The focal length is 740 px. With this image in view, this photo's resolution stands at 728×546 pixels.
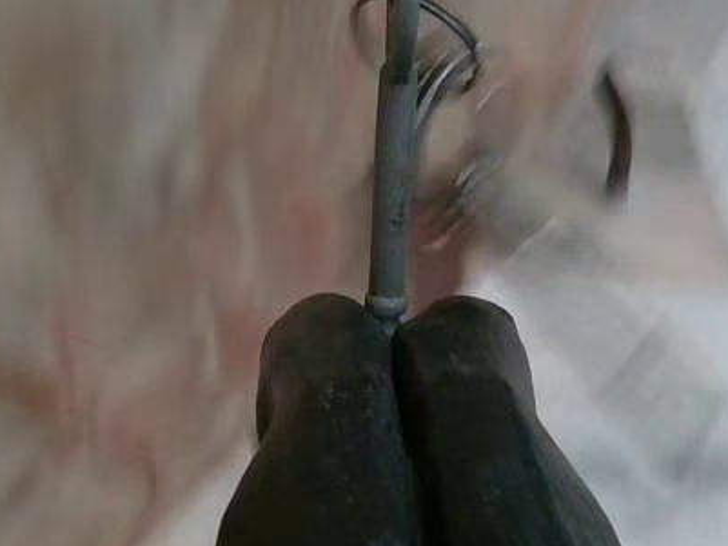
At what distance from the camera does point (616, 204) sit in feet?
2.612

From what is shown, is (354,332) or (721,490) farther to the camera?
(721,490)

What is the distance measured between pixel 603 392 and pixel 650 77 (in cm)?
37.6

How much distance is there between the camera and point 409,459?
68 mm

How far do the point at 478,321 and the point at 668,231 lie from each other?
2.512ft

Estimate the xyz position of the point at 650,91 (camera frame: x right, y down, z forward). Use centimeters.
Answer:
(32.1, -20.3, 84.2)

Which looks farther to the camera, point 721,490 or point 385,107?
point 721,490

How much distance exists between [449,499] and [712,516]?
717 mm

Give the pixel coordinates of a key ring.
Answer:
[423, 48]

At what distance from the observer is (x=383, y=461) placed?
2.49 inches

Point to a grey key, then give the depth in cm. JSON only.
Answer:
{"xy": [391, 124], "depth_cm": 9.7}

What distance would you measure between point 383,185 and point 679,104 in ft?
2.748

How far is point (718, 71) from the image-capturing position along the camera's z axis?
85.5cm

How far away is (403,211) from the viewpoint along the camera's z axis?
0.328 feet

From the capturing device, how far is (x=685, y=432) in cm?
70.1

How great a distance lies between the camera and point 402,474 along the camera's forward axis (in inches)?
2.50

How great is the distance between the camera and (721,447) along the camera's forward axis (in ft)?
2.285

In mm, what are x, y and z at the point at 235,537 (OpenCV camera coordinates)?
(-11, 23, 61)
